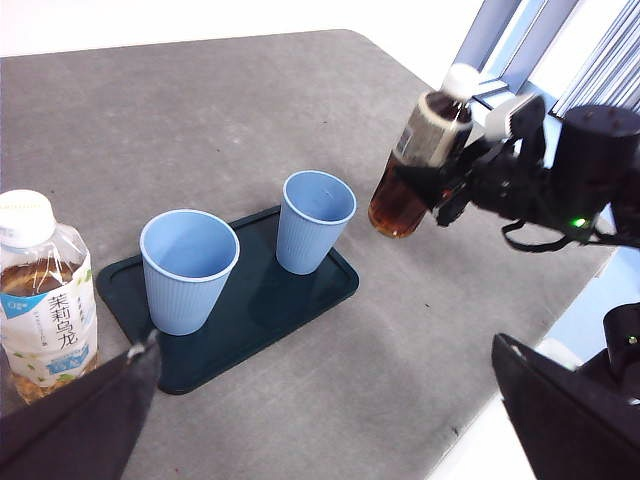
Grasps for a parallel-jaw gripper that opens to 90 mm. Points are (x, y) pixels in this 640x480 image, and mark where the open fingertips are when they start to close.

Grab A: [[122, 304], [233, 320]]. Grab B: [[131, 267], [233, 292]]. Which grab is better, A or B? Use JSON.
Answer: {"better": "B", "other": "slips"}

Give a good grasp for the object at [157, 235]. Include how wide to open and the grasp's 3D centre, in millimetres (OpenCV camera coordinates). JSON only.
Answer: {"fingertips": [[136, 255], [238, 268]], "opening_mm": 90, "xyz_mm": [-127, 20, 419]}

